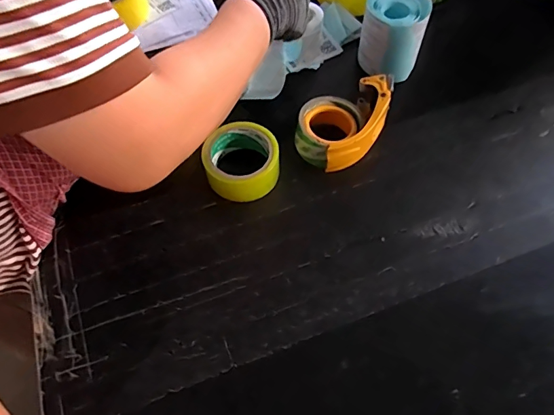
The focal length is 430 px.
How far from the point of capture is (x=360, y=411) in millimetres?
428

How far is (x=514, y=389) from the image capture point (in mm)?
429

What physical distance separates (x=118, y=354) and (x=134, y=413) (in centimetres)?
6.4

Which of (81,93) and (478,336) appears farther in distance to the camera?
(478,336)

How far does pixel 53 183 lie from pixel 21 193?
39mm

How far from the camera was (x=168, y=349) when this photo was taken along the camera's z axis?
46.8 centimetres

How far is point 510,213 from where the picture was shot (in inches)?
21.20

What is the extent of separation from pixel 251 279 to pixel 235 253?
0.04 m

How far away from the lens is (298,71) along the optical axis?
67.6cm

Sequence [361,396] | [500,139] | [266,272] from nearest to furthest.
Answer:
[361,396] → [266,272] → [500,139]

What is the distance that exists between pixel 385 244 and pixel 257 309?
6.86 inches

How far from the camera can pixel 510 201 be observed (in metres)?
0.55

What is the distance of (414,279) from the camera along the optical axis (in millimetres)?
497

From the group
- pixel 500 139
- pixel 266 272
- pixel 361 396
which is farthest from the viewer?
pixel 500 139

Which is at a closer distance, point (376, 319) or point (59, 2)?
point (59, 2)

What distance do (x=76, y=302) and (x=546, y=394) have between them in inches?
20.19

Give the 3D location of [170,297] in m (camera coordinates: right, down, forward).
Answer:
(-0.124, 0.105, 0.497)

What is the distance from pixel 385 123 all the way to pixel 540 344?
1.087 feet

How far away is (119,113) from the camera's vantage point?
32.1 cm

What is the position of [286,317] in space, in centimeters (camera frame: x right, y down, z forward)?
(1.0, 12.4, 48.2)

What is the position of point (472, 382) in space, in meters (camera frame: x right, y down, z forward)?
(0.199, 0.178, 0.436)

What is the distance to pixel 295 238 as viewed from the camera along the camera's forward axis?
20.84 inches
